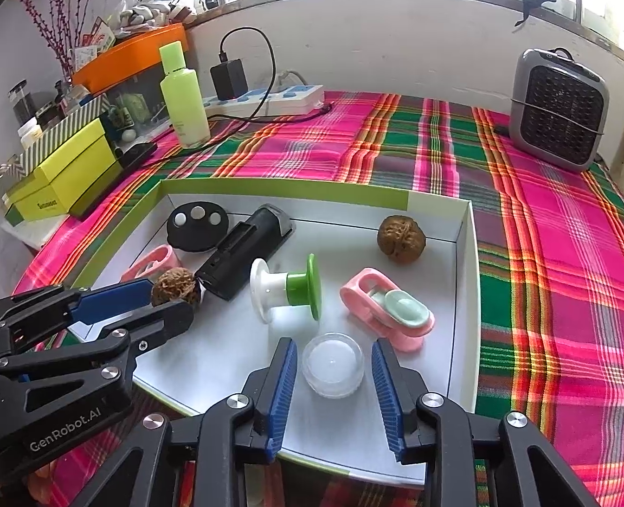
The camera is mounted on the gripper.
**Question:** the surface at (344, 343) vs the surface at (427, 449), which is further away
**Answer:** The surface at (344, 343)

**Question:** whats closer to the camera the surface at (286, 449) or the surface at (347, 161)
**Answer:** The surface at (286, 449)

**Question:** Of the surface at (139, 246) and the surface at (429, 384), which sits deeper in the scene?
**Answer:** The surface at (139, 246)

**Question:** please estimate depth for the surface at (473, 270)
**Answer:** 0.116 metres

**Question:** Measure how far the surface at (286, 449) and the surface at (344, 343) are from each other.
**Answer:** 0.055 metres

